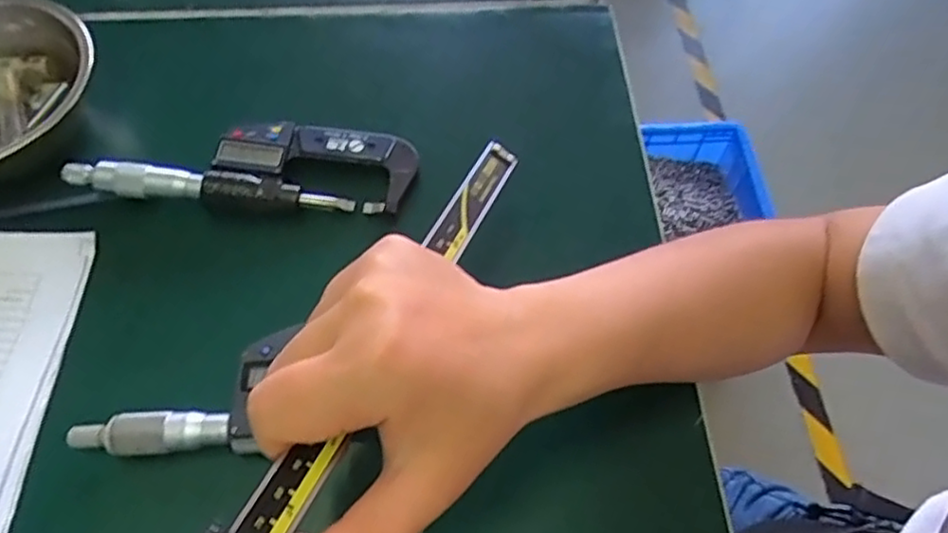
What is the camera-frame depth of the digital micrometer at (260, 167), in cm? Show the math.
Edges: (64, 165), (415, 178)
Real size parallel to the image plane ~ 20.0 cm
Size in pixels = sqrt((415 - 64)**2 + (178 - 165)**2) = 351 px
Focal length ~ 690 px
Distance = focal length * real size / size in pixels = 690 * 20.0 / 351 = 39.3 cm
